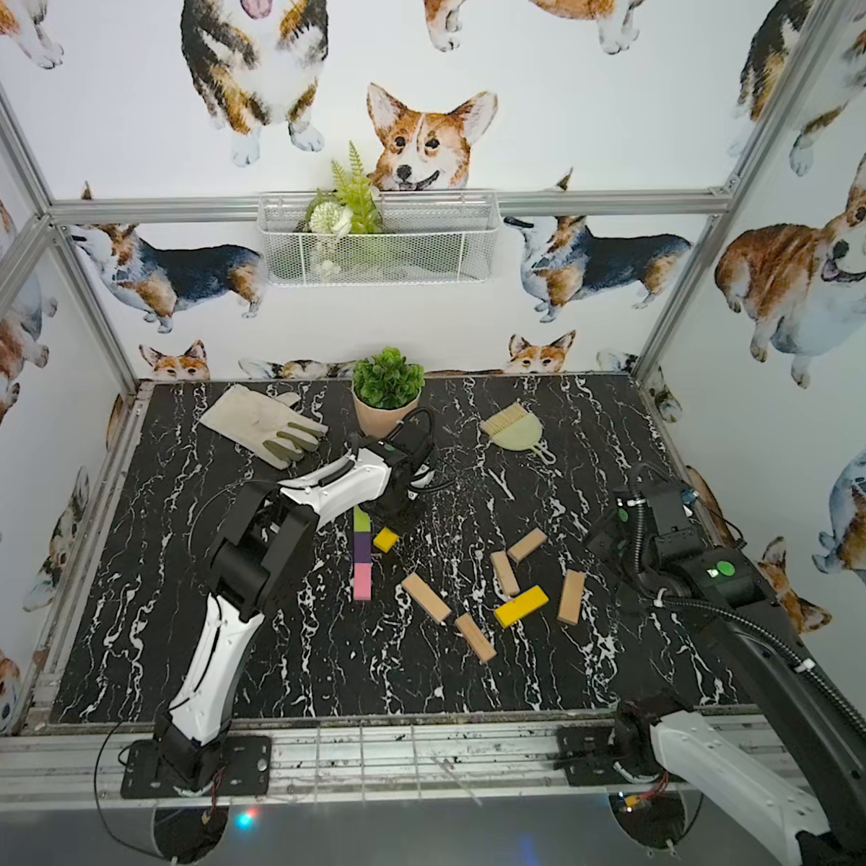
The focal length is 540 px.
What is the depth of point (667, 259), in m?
1.058
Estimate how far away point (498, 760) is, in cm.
76.8
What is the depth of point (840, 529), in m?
0.774
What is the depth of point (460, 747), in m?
0.773
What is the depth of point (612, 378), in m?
1.255
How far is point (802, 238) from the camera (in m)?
0.833
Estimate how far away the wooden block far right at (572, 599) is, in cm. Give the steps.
True size ≈ 9.3 cm
Endpoints: (567, 626), (576, 572)
Apparent size = √((576 - 567)² + (626 - 572)²) = 55 px
Distance from the camera = focal length × true size / apparent size = 540 × 9.3 / 55 = 91.3 cm
